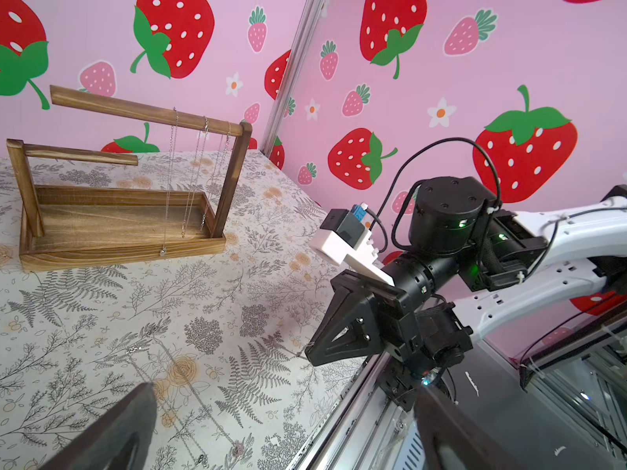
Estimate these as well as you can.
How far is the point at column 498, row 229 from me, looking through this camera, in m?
About 0.297 m.
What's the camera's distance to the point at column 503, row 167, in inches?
About 25.3 in.
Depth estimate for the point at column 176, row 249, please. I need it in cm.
About 45.8 cm.
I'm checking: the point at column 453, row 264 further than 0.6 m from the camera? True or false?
False.
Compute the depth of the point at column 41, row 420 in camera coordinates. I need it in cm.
About 25.2 cm.
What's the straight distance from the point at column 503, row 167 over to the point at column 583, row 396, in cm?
About 59.8 cm.
